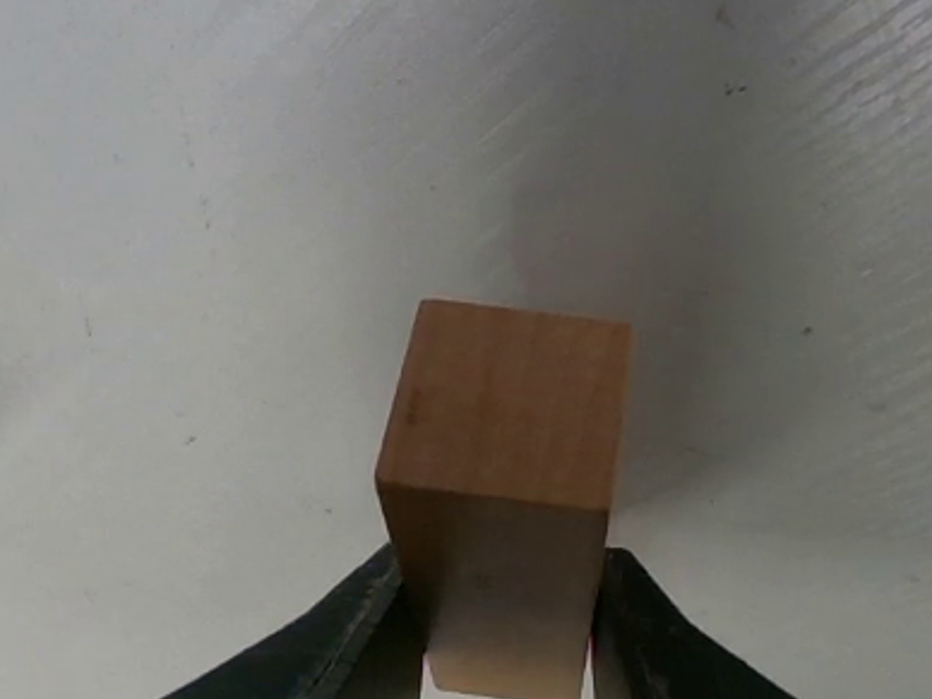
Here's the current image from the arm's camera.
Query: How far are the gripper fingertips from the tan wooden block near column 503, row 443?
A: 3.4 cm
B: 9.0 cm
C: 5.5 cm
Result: C: 5.5 cm
